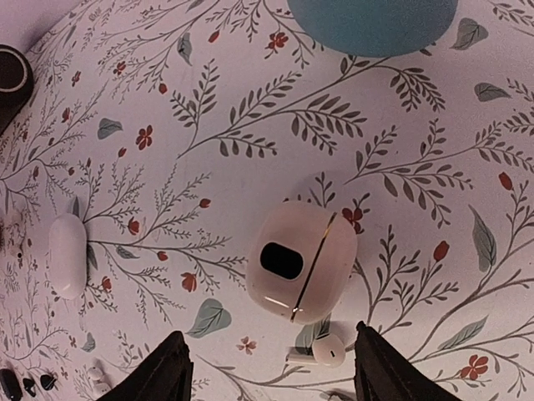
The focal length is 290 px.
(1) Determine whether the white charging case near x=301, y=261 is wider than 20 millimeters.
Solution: Yes
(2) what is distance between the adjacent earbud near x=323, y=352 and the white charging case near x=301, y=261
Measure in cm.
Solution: 4.9
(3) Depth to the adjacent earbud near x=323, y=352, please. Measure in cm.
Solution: 11.8
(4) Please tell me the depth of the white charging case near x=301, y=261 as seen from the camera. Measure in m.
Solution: 0.114
